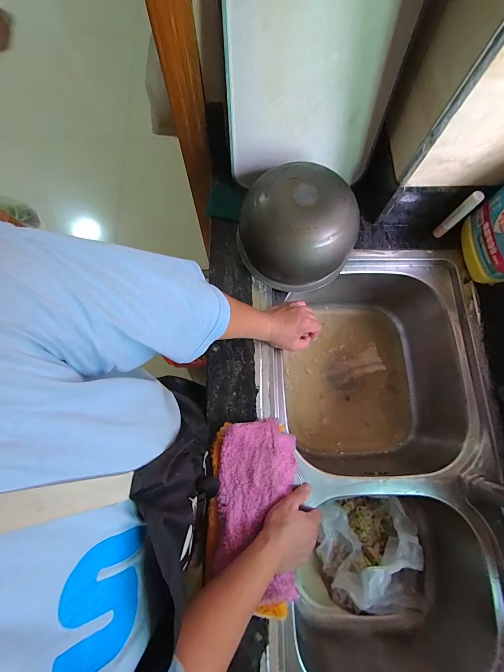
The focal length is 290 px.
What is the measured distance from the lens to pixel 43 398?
16.4 centimetres

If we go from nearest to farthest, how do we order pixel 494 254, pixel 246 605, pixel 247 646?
pixel 246 605
pixel 247 646
pixel 494 254

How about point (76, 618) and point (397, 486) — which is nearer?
point (76, 618)

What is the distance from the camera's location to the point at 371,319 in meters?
0.75

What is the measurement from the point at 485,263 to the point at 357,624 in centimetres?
73.7

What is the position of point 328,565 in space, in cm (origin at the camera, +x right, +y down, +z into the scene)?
(15.2, 45.7, 58.0)

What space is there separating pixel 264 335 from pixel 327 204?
0.782 feet

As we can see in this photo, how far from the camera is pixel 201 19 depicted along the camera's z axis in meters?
0.45

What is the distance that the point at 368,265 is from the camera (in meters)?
0.61

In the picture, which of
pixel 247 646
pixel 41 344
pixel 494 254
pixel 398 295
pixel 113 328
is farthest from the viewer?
pixel 398 295

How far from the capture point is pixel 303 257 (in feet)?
1.62

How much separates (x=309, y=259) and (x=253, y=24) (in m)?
0.34

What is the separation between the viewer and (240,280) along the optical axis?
0.58m

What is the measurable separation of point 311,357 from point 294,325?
0.781 feet

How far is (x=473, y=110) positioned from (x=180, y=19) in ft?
1.48

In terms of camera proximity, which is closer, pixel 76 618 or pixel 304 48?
pixel 76 618

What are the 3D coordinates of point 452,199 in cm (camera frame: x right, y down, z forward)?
(37.9, -25.9, 55.3)

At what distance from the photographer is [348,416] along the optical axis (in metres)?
0.70

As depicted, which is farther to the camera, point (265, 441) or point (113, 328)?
point (265, 441)

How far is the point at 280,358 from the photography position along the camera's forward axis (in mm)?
567

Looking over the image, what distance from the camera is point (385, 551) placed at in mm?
575

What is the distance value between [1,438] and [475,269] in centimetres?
72.7

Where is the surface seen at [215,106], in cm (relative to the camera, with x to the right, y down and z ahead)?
(-6.9, -43.5, 55.2)
